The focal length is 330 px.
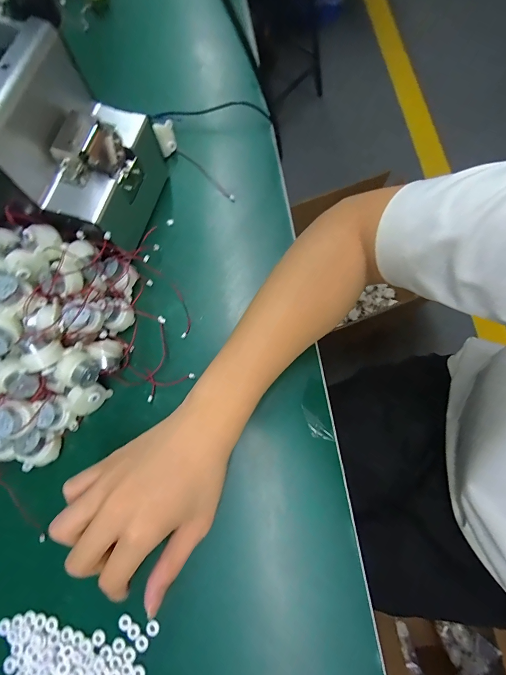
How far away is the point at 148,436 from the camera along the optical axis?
25.5cm

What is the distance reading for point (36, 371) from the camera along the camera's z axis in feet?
0.90

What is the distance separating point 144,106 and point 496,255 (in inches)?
28.20

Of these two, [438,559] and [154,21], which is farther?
[154,21]

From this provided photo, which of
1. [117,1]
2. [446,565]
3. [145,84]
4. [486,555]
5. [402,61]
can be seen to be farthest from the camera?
[402,61]

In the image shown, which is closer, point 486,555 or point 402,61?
point 486,555

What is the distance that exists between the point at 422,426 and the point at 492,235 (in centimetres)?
25.9

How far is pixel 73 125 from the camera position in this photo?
0.28 metres

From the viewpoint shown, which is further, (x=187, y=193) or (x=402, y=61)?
(x=402, y=61)

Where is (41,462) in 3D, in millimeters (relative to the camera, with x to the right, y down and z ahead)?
(-194, 115, 300)

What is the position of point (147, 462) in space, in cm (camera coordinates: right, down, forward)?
(-7.7, 9.1, 23.8)

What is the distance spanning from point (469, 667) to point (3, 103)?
1.21 m

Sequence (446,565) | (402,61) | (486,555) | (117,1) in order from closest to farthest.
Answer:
1. (486,555)
2. (446,565)
3. (117,1)
4. (402,61)

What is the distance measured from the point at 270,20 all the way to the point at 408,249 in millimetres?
1369

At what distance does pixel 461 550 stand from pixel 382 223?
38.2cm

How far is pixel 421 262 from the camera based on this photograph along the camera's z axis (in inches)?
10.32

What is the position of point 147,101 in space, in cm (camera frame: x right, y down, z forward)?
(-21.2, -47.6, 65.8)

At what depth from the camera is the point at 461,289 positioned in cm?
25.1

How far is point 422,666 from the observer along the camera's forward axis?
727 millimetres

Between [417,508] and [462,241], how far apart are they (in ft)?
1.07

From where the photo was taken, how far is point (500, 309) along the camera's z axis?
0.24 meters

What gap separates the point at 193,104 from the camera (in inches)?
26.81

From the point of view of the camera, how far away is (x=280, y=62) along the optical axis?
4.331 feet
